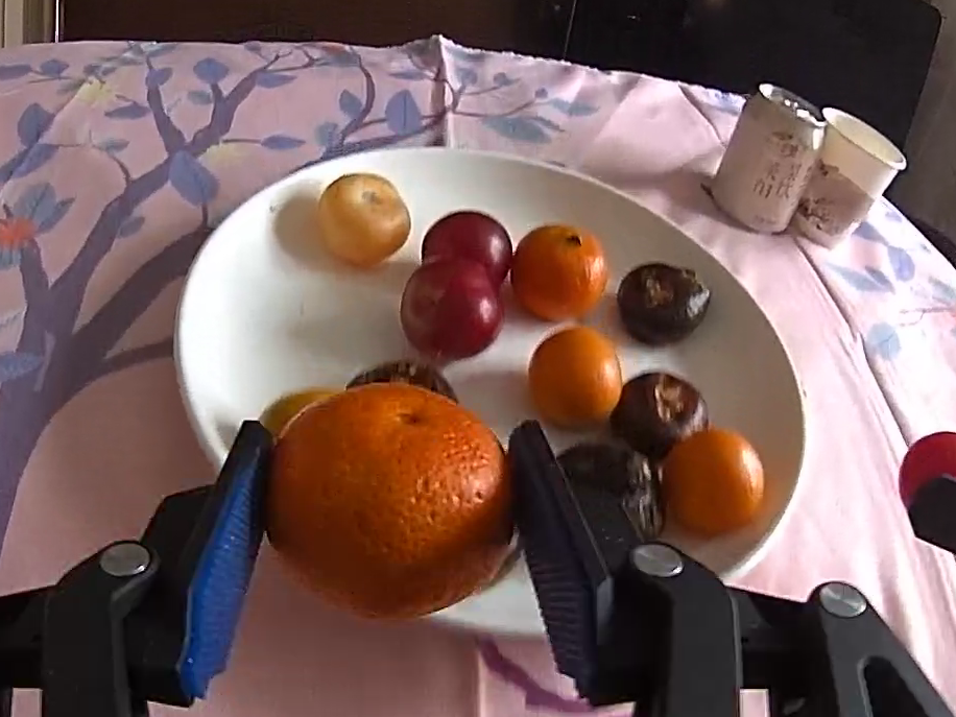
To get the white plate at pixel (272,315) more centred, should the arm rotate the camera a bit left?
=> yes
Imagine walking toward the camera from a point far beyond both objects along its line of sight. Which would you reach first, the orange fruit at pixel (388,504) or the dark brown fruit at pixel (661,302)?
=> the dark brown fruit
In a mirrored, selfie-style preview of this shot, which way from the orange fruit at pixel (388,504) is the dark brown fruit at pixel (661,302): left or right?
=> left
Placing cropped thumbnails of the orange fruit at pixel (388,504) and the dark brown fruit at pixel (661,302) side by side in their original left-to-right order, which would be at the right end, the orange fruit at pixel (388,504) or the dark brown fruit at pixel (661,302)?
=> the dark brown fruit
